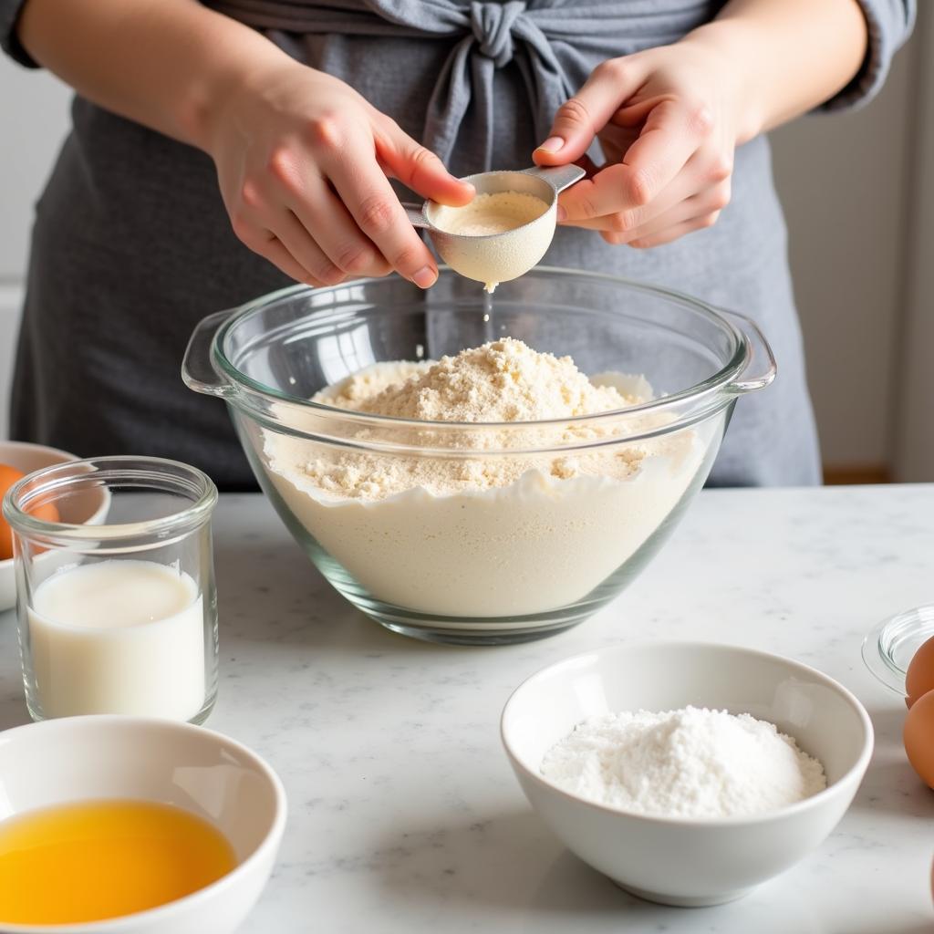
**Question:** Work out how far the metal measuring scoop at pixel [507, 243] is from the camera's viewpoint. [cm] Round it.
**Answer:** 92 centimeters.

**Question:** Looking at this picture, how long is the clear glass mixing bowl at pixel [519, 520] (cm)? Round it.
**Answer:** 26 centimeters.

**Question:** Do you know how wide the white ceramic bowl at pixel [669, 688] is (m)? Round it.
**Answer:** 0.14 meters.

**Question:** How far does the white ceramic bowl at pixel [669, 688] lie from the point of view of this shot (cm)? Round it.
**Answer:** 82 centimeters.

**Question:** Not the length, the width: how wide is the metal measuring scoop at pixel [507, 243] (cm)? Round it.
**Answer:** 5 centimeters.

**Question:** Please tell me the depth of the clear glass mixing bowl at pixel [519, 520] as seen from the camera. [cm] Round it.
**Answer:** 89 centimeters.

